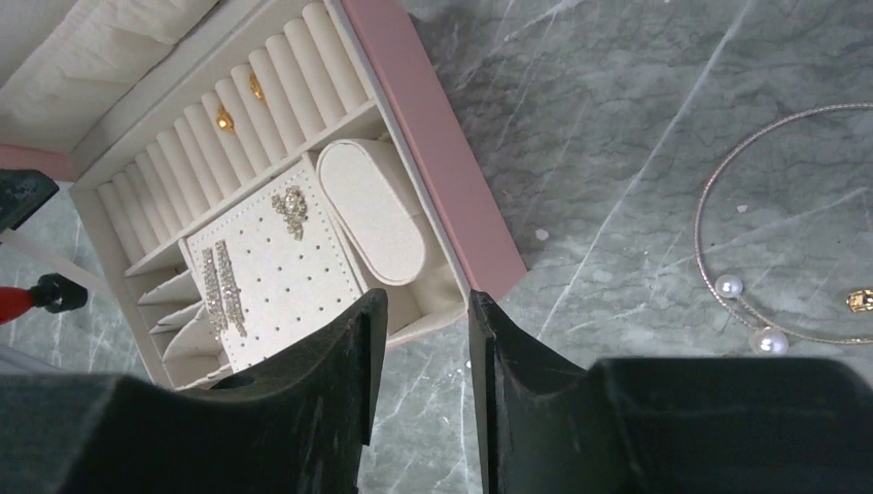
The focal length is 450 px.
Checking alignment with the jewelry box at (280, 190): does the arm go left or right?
Left, no doubt.
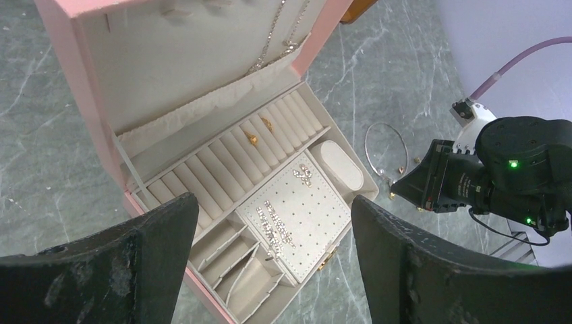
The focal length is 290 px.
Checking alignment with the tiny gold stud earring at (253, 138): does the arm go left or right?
Left, no doubt.
